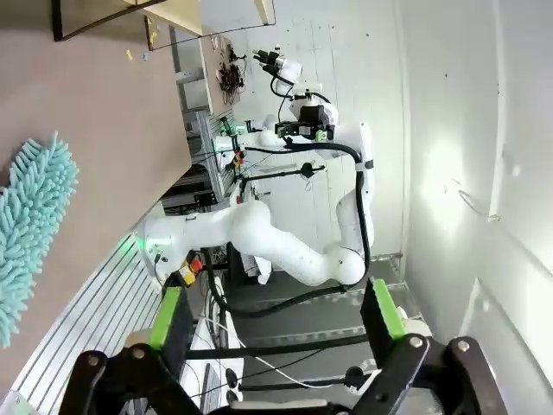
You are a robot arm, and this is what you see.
farther from lens, point [485, 343] or point [66, 141]: point [485, 343]
depth diff point [317, 35] - the duster seen at [30, 233]: 9.0 ft
est. distance the duster seen at [30, 233] to point [452, 28]: 9.5 ft
distance camera to point [270, 117]: 9.1 ft
farther object (point [365, 117] | point [452, 328]): point [365, 117]
point [365, 117] / point [317, 35] distance: 3.5 ft
point [452, 28] camera distance: 6.5 ft
spatial distance point [452, 328] to point [66, 141]: 10.7 ft
